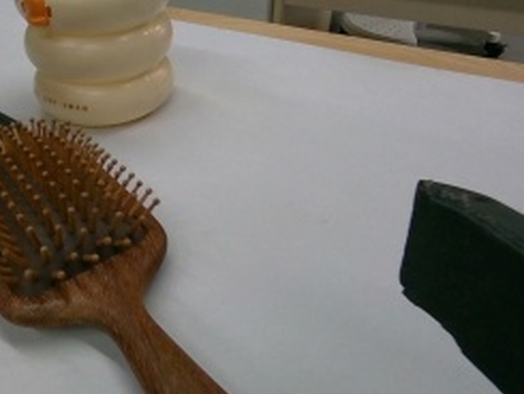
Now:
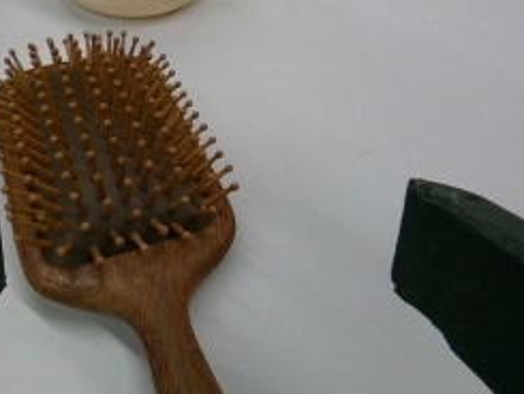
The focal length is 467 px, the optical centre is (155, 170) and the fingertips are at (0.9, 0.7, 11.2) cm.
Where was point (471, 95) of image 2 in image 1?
[424, 161]
